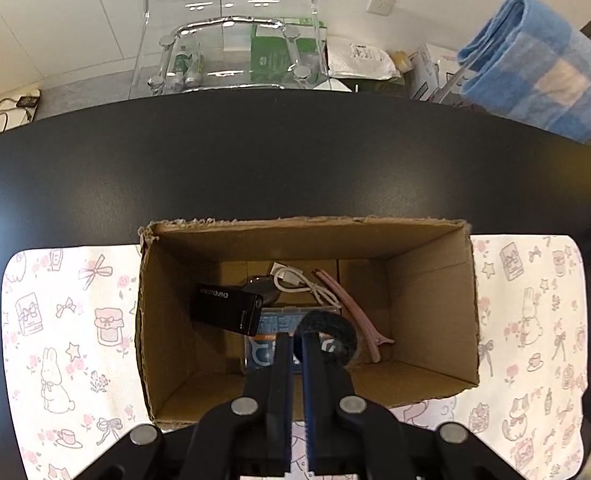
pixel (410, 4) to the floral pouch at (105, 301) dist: No floral pouch visible
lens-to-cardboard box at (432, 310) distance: 216 mm
